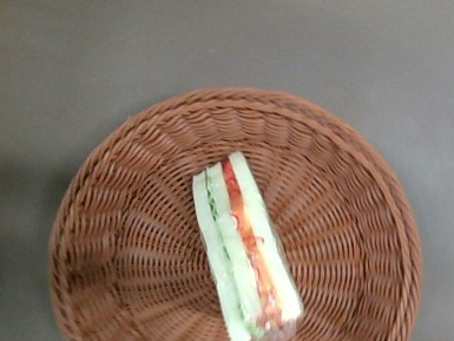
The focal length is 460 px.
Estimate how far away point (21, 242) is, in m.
0.406
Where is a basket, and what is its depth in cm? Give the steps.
Position in the image: (135, 296)
Edge pixels: (51, 269), (420, 269)
Size in the image = 420 - 51 = 369 px
Real size ≈ 29.2 cm
Depth = focal length · real size / size in the image = 460 · 29.2 / 369 = 36.4 cm
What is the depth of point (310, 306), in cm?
40.5
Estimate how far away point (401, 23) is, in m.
0.393
